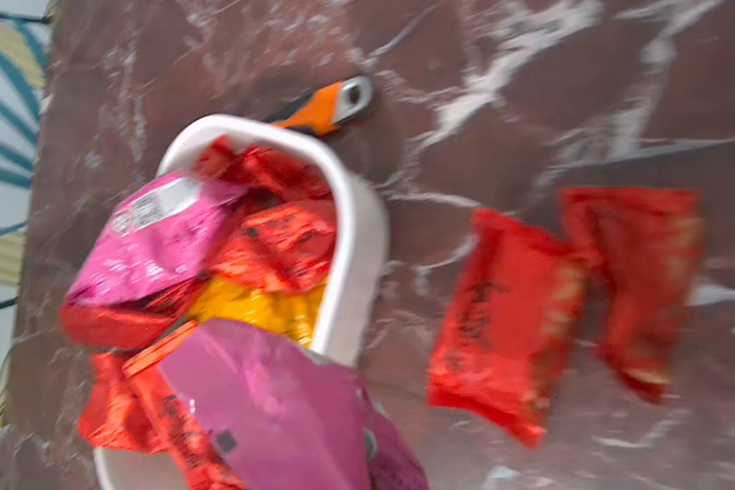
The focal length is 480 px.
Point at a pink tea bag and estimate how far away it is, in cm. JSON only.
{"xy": [162, 233], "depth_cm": 28.5}
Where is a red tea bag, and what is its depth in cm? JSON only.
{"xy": [501, 348], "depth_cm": 21.7}
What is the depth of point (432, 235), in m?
0.28
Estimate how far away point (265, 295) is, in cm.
27.6
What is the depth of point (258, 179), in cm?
29.7
